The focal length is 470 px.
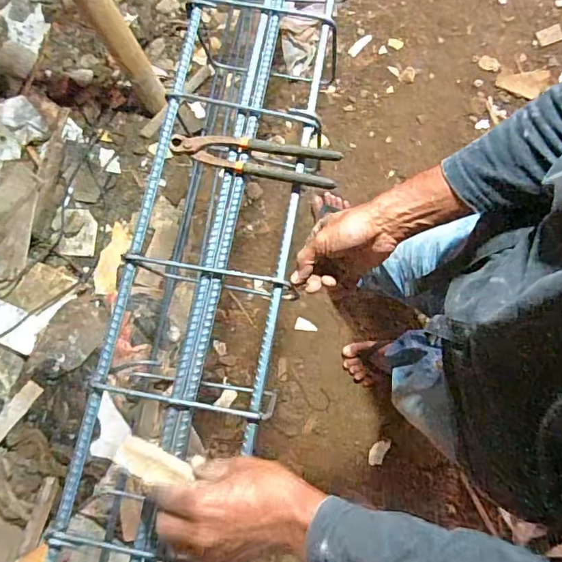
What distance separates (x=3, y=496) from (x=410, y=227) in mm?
1281

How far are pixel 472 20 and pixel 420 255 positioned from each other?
3.385 ft

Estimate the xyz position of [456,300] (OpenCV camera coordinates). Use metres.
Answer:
(0.192, 0.018, 0.520)

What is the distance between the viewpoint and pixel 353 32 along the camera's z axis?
134.8cm

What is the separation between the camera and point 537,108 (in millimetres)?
406

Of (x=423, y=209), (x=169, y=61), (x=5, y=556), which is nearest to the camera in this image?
(x=423, y=209)

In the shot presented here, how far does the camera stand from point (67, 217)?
4.704ft

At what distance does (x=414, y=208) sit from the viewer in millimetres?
491

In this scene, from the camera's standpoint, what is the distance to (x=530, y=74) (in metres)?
1.281

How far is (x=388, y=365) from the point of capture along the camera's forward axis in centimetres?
130.5

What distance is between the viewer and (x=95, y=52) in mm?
1464

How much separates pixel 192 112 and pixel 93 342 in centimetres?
72.5

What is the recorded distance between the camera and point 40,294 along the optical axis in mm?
1359

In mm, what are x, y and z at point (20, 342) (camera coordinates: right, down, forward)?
(-694, 153, 1299)

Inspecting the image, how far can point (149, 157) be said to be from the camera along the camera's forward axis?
56.56 inches

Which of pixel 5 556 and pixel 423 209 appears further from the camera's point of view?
pixel 5 556

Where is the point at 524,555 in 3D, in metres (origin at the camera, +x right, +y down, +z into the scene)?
(0.182, 0.201, 0.380)

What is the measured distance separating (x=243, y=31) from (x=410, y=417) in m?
1.207

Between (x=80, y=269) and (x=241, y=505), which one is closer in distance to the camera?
(x=241, y=505)

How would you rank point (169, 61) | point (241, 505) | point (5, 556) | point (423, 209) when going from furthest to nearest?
point (169, 61), point (5, 556), point (423, 209), point (241, 505)

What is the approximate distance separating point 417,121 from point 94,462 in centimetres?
129.2

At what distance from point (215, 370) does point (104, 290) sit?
0.403 m
